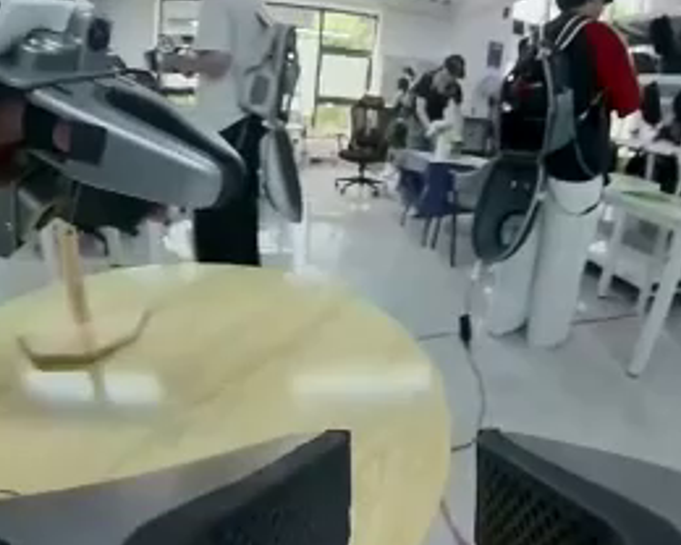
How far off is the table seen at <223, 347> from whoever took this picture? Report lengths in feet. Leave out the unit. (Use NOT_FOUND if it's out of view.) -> 1.6
